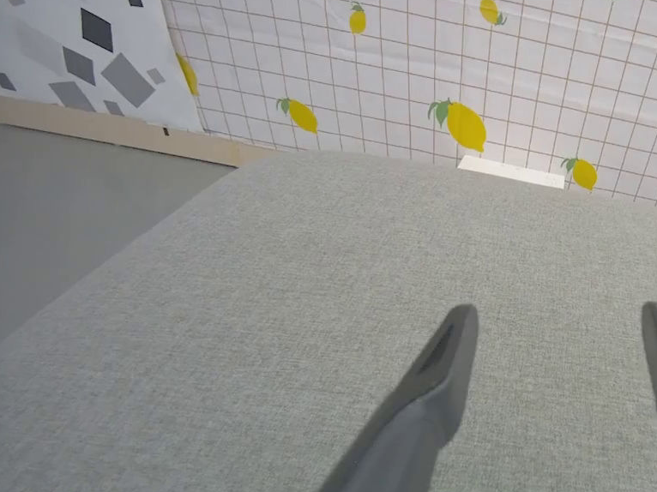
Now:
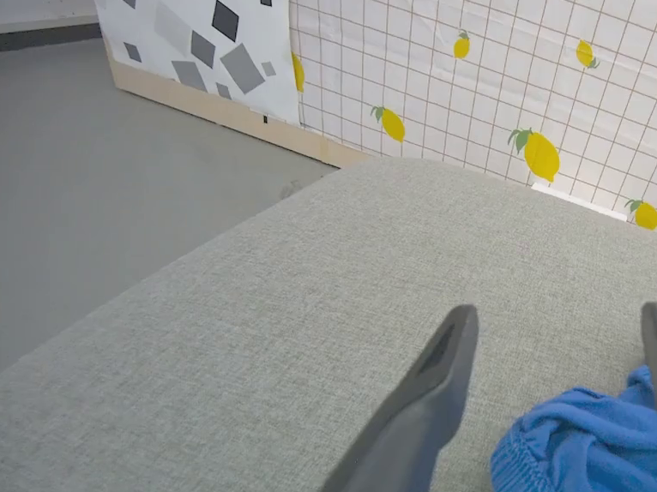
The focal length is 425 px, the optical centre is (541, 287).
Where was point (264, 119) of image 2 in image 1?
[164, 131]
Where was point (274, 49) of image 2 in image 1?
[156, 53]
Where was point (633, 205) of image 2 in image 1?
[569, 164]
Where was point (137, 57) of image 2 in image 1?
[10, 86]
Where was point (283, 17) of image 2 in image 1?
[158, 17]
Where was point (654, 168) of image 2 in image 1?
[583, 122]
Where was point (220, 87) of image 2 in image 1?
[108, 104]
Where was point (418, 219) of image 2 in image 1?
[306, 218]
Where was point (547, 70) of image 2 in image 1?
[453, 33]
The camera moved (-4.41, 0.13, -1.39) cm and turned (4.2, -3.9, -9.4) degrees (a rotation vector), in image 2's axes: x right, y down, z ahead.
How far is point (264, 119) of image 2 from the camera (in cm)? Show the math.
In image 1: (164, 131)
Lens distortion: too large to triangulate
Depth ≈ 100.9 cm
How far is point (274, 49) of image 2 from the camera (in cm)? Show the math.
In image 1: (156, 53)
Lens distortion: too large to triangulate
Depth ≈ 90.0 cm
